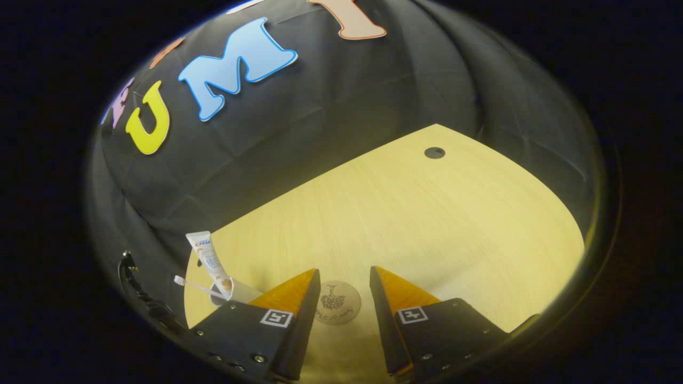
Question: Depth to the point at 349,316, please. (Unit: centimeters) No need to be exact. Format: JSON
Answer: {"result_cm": 16}

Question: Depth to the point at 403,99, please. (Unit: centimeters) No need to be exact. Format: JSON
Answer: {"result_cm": 44}

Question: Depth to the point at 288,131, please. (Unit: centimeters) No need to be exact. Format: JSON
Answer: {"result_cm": 45}

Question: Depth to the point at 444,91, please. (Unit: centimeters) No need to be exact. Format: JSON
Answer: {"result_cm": 42}

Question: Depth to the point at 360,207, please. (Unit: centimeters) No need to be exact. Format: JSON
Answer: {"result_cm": 30}

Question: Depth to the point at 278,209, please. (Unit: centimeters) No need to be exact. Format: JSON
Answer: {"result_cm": 39}

